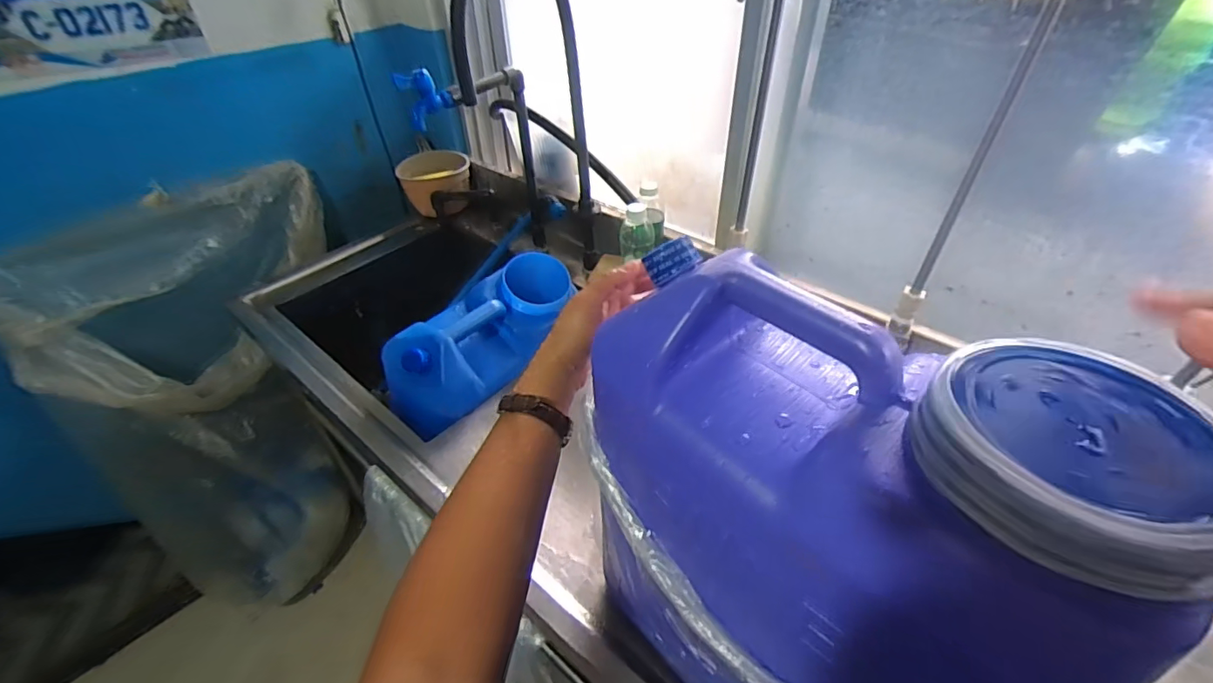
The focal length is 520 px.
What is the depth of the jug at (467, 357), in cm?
84.5
